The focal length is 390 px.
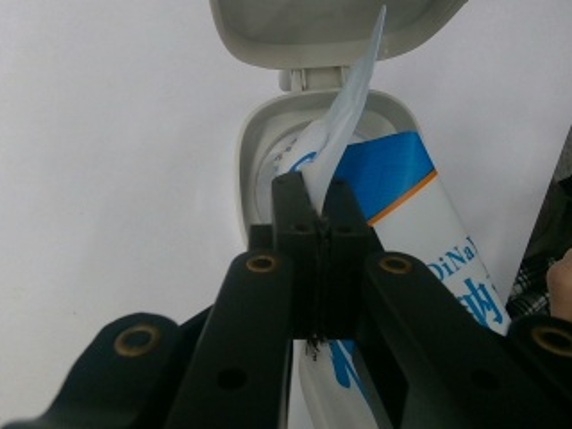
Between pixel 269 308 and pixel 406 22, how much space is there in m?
0.114

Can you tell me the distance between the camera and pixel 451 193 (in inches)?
10.10

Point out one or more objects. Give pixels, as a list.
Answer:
- thin pale sheet (345, 122)

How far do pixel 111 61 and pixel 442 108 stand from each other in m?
0.218

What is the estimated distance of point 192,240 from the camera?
24.4 centimetres

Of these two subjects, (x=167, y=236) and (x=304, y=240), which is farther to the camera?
(x=167, y=236)

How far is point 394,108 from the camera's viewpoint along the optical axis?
147 millimetres

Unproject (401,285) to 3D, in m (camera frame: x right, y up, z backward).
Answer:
(0.021, -0.013, -0.072)

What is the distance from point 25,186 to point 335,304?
0.234 meters

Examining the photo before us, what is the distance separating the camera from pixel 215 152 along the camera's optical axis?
0.814ft

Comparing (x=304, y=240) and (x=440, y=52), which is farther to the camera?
(x=440, y=52)

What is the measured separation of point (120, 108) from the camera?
24.6 cm

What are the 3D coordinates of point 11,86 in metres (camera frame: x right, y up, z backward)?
(-0.174, 0.081, -0.242)

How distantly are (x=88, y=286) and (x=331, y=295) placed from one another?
0.665ft

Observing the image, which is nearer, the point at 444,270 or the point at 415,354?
the point at 415,354

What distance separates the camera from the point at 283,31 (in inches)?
5.24

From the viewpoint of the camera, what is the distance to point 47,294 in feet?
0.778

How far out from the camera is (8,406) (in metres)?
0.232
